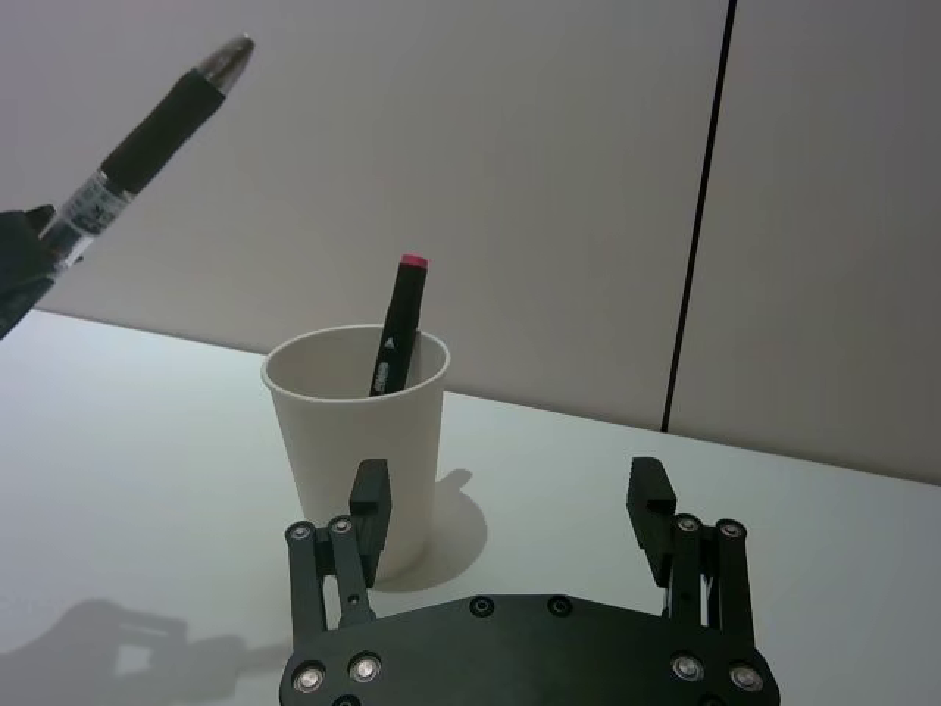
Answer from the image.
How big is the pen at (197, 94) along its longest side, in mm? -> 82 millimeters
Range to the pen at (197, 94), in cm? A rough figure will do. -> 15 centimeters
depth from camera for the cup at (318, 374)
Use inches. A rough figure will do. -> 12 inches
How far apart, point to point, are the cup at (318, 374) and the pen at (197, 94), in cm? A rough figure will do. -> 17 centimeters
